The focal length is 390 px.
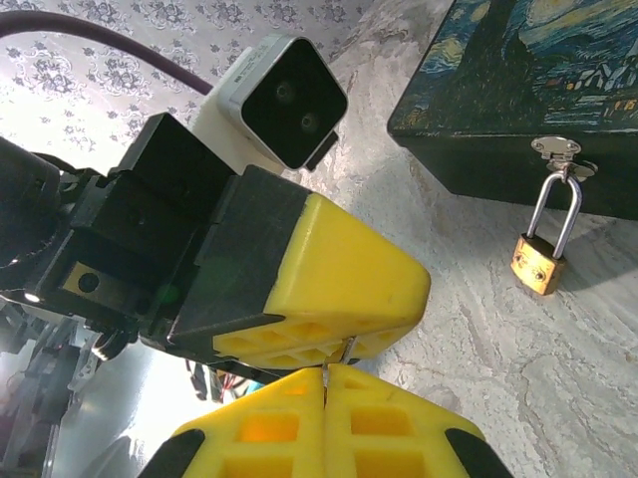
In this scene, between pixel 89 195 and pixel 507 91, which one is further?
pixel 507 91

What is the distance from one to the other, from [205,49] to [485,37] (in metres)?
0.471

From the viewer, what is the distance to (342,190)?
43.3 centimetres

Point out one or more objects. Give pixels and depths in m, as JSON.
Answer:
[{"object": "key", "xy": [350, 347], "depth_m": 0.109}, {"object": "small brass-yellow padlock", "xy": [541, 263], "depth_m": 0.220}, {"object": "metal hasp", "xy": [558, 149], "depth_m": 0.186}]

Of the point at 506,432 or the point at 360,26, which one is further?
the point at 360,26

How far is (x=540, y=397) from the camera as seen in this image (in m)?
0.211

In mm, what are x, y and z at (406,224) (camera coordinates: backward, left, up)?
(-341, -75, 13)

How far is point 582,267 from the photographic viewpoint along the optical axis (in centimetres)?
22.6

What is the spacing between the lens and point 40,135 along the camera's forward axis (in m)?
0.553

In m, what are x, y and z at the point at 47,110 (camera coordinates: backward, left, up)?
(-0.543, 0.385, 0.183)

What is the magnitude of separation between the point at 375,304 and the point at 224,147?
10.2 cm

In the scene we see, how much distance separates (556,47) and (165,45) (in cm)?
53.8

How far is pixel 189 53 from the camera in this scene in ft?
1.913

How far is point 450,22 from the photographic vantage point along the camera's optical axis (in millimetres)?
280

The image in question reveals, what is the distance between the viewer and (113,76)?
1.826 ft

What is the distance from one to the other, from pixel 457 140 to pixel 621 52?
0.270 ft

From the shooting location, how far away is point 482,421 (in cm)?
22.6
